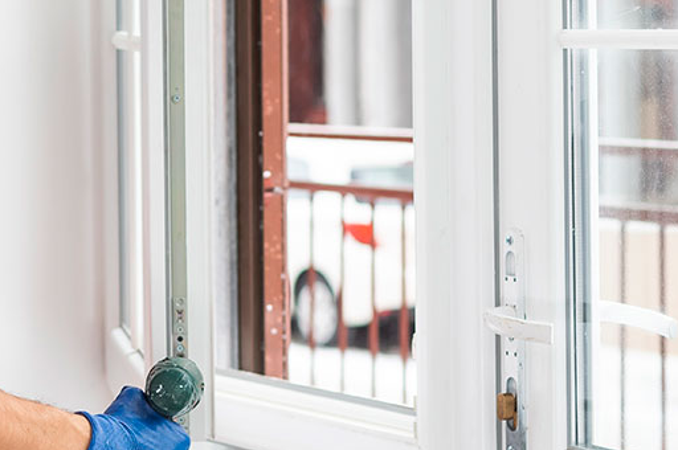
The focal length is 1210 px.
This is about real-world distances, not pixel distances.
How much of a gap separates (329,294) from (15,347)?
3267 millimetres

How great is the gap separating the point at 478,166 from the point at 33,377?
0.94 m

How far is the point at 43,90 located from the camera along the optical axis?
1.99 m

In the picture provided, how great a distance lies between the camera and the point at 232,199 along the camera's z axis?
2072 mm

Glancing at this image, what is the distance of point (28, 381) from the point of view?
202 cm

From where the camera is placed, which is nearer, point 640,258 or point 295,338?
point 640,258

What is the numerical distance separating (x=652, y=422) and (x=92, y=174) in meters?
1.07

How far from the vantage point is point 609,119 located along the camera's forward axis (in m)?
1.40

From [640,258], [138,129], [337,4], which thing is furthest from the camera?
[337,4]

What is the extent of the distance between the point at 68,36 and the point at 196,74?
67 centimetres

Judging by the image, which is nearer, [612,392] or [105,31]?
[612,392]

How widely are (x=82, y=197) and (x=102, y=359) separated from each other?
29cm

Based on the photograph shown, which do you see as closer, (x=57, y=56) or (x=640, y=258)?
(x=640, y=258)

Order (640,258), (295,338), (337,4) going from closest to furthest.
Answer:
1. (640,258)
2. (295,338)
3. (337,4)

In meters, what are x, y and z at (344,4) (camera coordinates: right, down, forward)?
(0.04, -1.34, 7.31)

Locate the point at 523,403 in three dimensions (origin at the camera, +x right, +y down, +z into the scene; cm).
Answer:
(21, 21, 147)

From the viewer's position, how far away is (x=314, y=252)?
5.04 m

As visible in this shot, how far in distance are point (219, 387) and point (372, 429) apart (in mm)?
318

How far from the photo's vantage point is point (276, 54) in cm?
207

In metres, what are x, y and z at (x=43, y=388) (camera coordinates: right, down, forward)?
(-0.50, 0.28, 2.04)

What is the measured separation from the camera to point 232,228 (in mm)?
2070

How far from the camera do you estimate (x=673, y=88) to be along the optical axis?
1.35 m

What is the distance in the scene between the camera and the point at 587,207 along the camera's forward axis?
1.44 m
